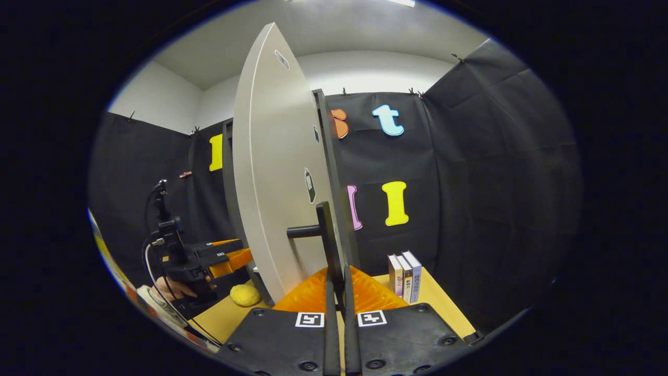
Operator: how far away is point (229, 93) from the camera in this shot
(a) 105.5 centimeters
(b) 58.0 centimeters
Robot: (a)
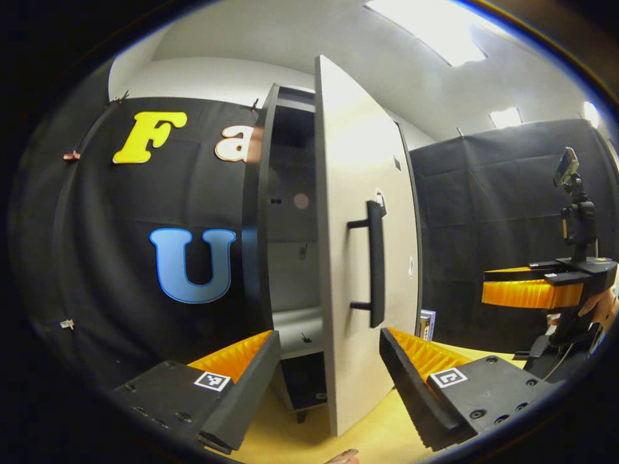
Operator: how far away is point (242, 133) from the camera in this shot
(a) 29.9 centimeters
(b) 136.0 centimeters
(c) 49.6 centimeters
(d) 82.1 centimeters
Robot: (d)
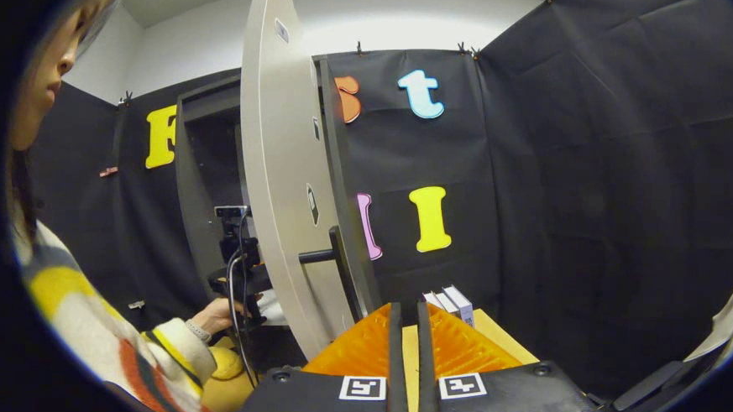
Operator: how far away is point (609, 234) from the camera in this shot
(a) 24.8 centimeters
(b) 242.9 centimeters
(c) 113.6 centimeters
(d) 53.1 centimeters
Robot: (d)
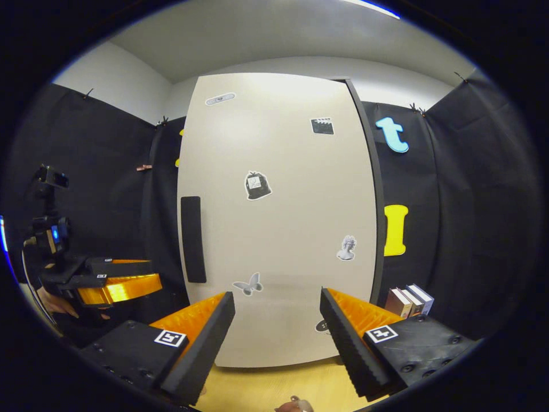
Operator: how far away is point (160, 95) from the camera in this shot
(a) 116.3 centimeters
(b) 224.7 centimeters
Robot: (a)
